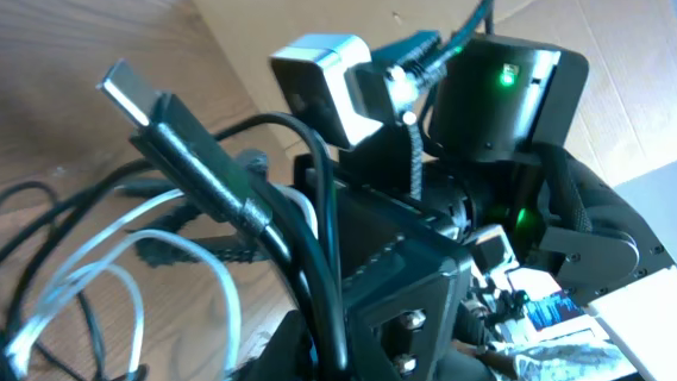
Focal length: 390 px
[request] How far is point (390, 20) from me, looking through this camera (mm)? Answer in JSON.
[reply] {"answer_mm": 788}
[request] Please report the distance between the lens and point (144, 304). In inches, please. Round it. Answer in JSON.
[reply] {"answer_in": 17}
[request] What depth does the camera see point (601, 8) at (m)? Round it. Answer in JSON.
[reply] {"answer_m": 0.72}
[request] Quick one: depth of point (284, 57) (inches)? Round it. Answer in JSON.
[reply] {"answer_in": 6}
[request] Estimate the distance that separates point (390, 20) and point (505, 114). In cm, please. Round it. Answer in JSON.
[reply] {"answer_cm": 67}
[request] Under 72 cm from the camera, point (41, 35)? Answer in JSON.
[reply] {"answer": true}
